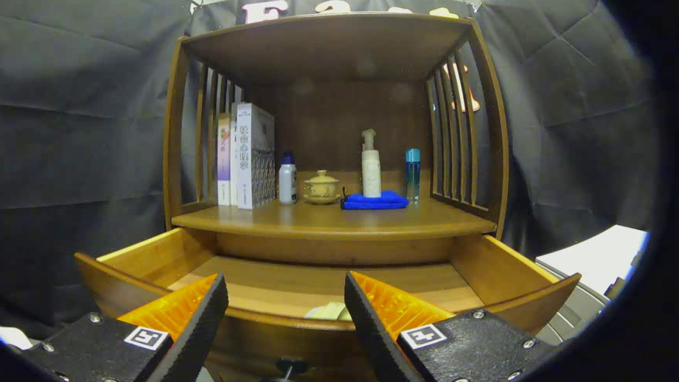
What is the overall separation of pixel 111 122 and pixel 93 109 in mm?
103

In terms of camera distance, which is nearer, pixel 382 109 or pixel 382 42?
pixel 382 42

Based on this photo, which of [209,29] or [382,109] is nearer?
[382,109]

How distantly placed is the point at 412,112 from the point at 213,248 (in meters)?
0.64

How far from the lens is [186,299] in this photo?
0.10m

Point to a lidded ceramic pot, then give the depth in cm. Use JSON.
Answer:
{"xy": [321, 188], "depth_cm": 57.3}

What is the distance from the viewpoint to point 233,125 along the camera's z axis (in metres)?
0.52

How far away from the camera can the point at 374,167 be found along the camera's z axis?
1.990ft

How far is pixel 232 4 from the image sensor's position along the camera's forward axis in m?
1.01

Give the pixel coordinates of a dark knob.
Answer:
[289, 370]

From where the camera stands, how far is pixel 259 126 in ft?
1.72

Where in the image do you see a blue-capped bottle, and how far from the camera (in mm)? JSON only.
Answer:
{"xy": [412, 175], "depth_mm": 598}

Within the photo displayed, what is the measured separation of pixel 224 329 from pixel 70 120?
927 mm

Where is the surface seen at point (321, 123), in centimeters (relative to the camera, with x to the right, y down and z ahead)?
(-4.6, -21.3, 68.4)

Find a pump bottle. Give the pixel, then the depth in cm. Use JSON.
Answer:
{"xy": [370, 165], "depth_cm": 60.6}

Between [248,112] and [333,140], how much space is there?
272mm

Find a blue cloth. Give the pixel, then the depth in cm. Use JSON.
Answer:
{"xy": [383, 202], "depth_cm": 53.0}

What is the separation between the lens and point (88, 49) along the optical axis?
0.43 meters

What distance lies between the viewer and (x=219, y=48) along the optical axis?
0.39 m

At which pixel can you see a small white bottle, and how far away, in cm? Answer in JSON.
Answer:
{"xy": [287, 178], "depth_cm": 56.8}

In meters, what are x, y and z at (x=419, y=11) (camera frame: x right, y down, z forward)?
(0.550, -1.138, 1.057)

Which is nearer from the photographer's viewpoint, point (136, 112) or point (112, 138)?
point (112, 138)

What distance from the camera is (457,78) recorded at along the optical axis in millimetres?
459
